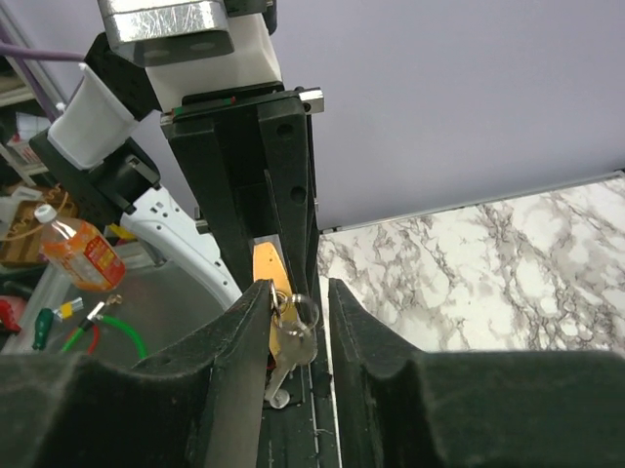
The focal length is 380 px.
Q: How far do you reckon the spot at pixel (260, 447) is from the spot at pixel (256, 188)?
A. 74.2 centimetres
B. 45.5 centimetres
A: B
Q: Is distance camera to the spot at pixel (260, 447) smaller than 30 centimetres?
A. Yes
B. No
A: B
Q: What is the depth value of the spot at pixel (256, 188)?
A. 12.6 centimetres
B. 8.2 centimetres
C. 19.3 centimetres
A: C
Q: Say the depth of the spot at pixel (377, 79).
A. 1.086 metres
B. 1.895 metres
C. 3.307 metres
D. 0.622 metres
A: D
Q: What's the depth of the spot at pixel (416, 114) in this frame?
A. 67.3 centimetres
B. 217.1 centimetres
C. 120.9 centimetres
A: A
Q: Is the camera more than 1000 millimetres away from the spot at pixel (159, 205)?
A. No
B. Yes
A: A
